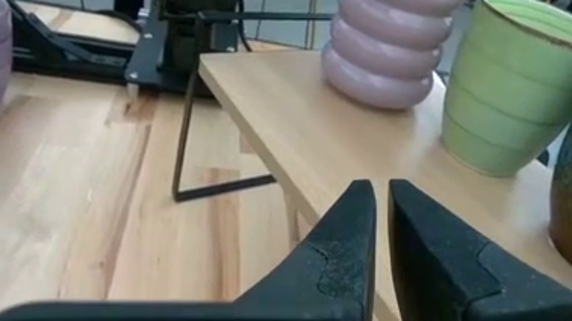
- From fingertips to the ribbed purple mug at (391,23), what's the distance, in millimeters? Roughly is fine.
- 249 mm.
